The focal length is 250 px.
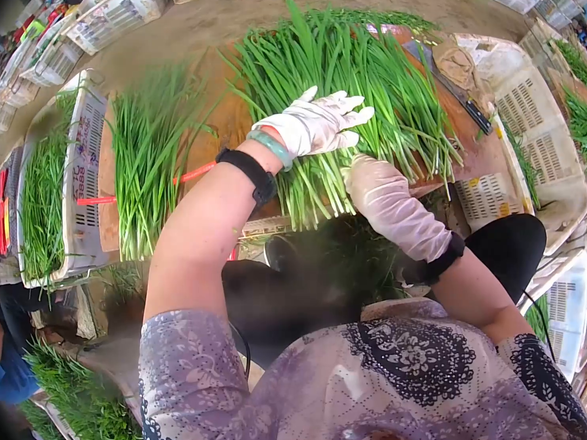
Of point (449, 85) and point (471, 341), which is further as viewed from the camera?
point (449, 85)

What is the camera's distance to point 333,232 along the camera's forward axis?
27.54 inches

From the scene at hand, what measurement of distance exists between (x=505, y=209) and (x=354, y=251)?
47.3 cm

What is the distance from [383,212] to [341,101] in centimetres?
20.9

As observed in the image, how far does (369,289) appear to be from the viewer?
2.288ft

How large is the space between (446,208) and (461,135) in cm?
43.3

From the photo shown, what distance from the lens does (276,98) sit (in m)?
0.365

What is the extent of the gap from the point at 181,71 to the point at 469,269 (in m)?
0.595

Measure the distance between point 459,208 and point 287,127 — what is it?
2.529 feet

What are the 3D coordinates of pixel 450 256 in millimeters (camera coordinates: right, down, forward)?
(172, 42, 227)

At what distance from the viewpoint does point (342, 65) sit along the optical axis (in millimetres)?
369

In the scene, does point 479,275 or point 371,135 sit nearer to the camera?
point 479,275

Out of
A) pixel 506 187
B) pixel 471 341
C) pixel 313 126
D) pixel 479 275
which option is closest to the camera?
pixel 471 341

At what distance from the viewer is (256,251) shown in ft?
2.434

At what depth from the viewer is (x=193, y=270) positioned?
0.669 ft

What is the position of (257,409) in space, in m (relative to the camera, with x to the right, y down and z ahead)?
(-0.032, 0.142, 0.142)

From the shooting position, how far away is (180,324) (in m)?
0.174

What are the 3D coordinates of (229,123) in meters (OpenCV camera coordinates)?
(-0.114, -0.166, 0.392)

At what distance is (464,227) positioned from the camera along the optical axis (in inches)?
29.05

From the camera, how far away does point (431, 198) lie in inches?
28.68

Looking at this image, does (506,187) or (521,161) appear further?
(521,161)

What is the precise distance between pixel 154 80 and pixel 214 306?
0.485 meters

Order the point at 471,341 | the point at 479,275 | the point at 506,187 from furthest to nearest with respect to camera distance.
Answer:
1. the point at 506,187
2. the point at 479,275
3. the point at 471,341
